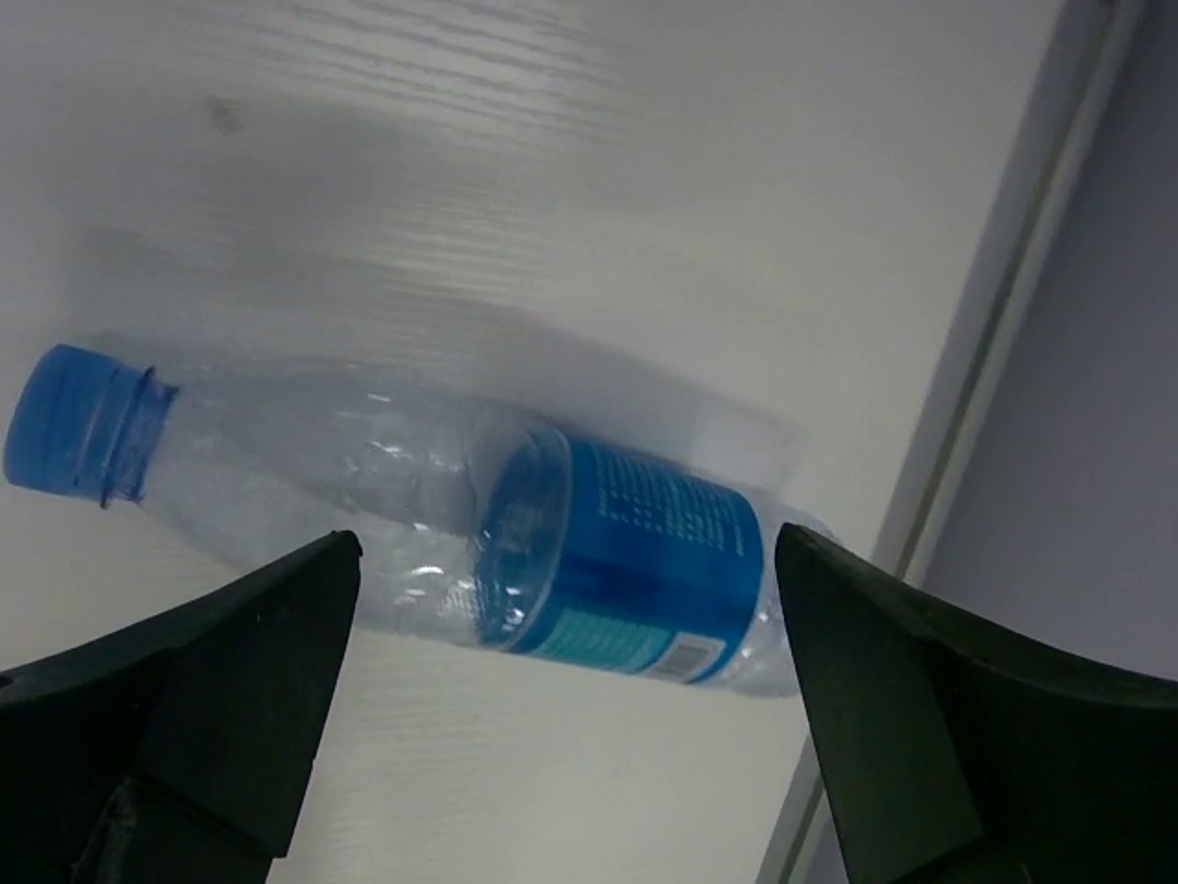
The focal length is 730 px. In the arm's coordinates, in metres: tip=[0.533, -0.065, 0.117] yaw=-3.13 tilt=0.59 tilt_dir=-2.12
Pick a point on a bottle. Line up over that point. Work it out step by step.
Bottle: pixel (518, 535)
Where the gripper would land: (482, 413)
Gap right in the picture ≈ 0.000 m
Gap up in the picture ≈ -0.020 m
Picture right, in the arm's axes = (cos(yaw), sin(yaw)) = (cos(-3.13), sin(-3.13)) = (-1.000, -0.012)
Picture up, in the arm's axes = (-sin(yaw), cos(yaw)) = (0.012, -1.000)
Move = gap right * picture right + gap up * picture up = 0.000 * (-1.000, -0.012) + (-0.020) * (0.012, -1.000) = (0.000, 0.020) m
New position = tip + move = (0.533, -0.065) + (0.000, 0.020) = (0.533, -0.045) m
Length of the move = sqrt(0.000^2 + 0.020^2) = 0.02000 m
Lined up before the move (within 0.02 m)? 0.02000 >= 0.02, so no
